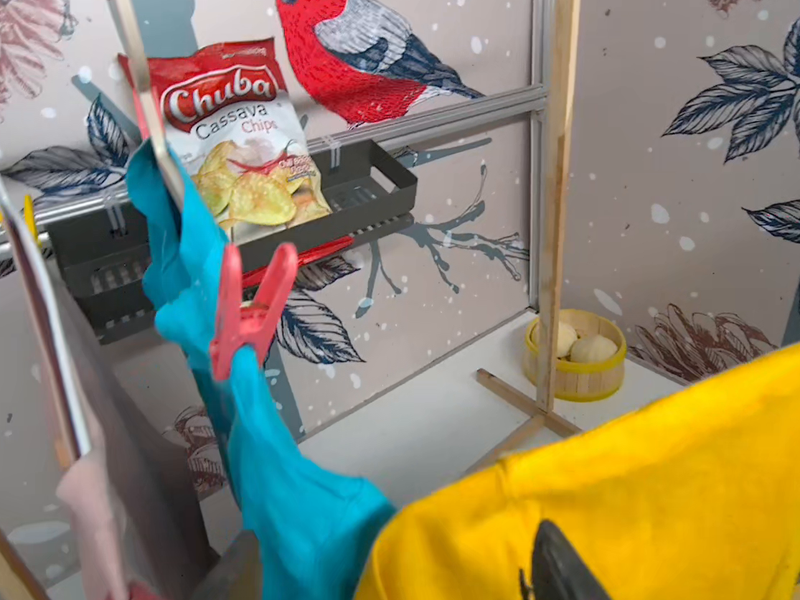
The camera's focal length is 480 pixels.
jaw tips to the red clothespin @ 245,325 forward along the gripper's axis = 7.9 cm.
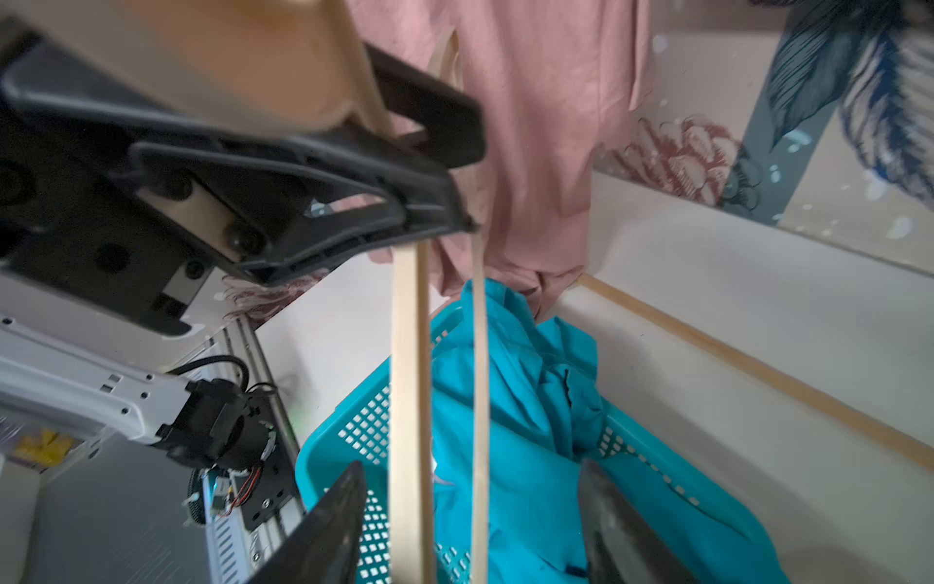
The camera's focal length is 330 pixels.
jaw tips to the teal basket @ 351,436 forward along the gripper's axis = 20.9 cm.
